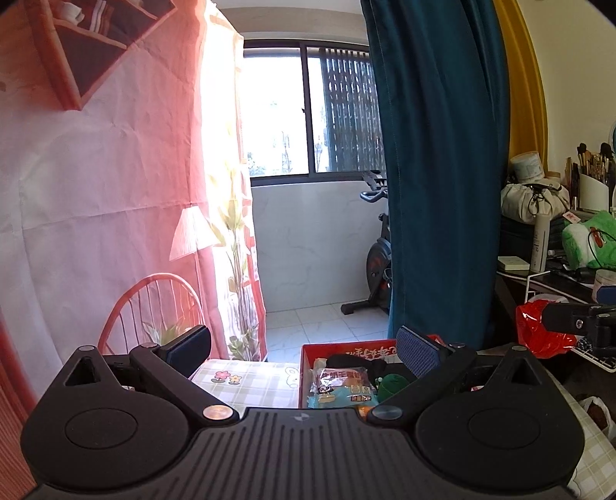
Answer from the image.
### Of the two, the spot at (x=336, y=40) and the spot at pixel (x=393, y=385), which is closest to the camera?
the spot at pixel (x=393, y=385)

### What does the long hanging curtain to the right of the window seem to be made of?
Fabric

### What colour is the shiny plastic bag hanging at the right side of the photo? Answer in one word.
Red

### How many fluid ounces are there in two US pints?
There are 32 US fluid ounces in two US pints.

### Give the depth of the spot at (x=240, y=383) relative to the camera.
0.66m

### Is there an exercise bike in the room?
Yes, an exercise bike is partly visible beneath the window.

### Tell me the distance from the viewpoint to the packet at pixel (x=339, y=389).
0.47m

